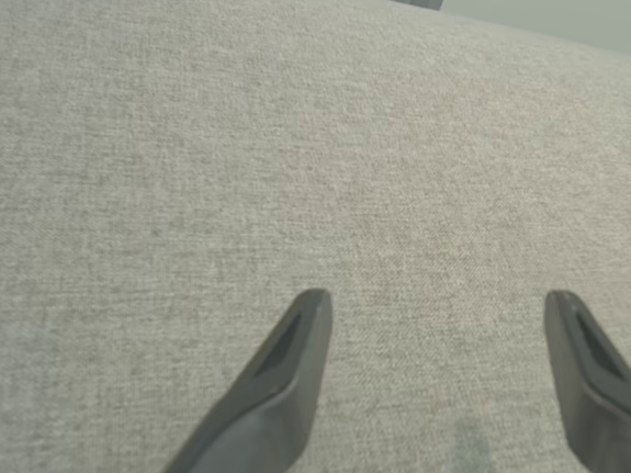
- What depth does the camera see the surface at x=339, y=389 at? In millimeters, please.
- 122mm.
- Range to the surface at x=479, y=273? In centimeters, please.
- 15.4cm.
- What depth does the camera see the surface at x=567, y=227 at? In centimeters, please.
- 17.7cm.
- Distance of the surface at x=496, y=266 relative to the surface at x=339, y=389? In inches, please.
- 2.6in.
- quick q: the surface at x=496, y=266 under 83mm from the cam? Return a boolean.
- False
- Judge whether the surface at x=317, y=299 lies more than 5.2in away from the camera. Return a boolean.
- False
